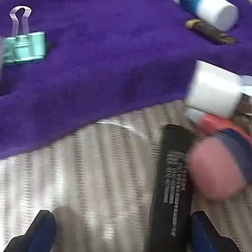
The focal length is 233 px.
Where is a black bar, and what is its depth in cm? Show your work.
Location: (170, 190)
Edge pixels: (153, 191), (192, 197)
Span in the image = √((192 − 153)² + (197 − 191)²) = 39 px
True span ≈ 2.1 cm
Depth = focal length × true span / span in the image = 233 × 2.1 / 39 = 12.5 cm
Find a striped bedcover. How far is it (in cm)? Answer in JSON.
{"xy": [87, 179], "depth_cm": 13.4}
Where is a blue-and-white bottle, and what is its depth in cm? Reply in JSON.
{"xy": [204, 3], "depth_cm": 19.3}
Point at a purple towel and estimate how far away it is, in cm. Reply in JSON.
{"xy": [95, 58], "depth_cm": 18.4}
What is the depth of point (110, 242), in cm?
11.5
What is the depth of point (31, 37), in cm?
18.0
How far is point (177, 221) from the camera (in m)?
0.11
